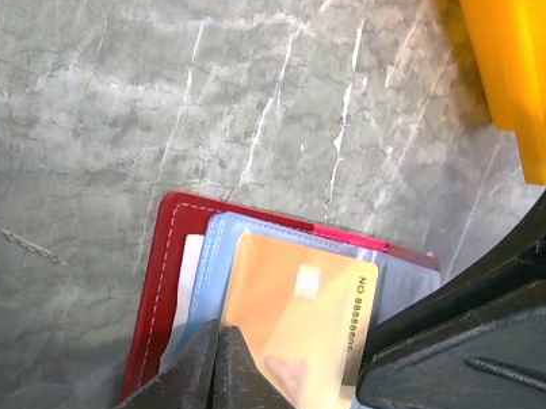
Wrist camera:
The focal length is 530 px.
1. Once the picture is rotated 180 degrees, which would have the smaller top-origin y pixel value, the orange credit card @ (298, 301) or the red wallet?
the orange credit card
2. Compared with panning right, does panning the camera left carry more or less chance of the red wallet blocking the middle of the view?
more
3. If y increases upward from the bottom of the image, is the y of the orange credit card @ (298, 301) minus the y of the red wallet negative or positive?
negative
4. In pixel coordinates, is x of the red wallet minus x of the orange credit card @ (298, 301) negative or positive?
negative
